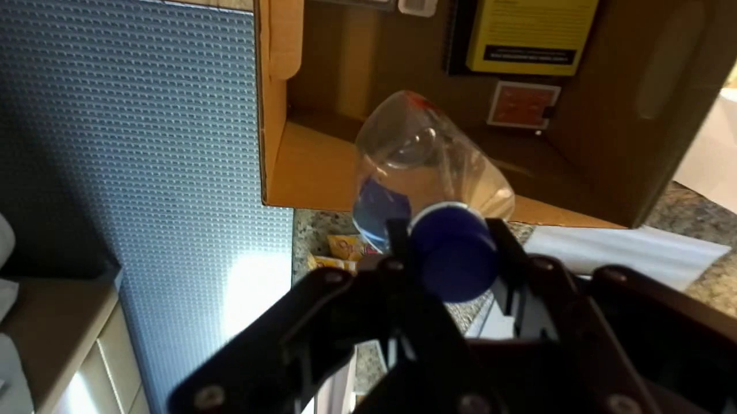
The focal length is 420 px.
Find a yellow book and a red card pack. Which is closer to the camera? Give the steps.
Yellow book: at (532, 34), depth: about 52.9 cm
Red card pack: at (523, 104), depth: about 60.5 cm
Comparison: 52.9 < 60.5
Answer: yellow book
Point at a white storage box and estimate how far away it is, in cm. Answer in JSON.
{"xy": [714, 157], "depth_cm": 60.9}
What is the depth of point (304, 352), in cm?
10.0
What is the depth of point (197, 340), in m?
2.089
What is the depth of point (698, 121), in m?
0.377
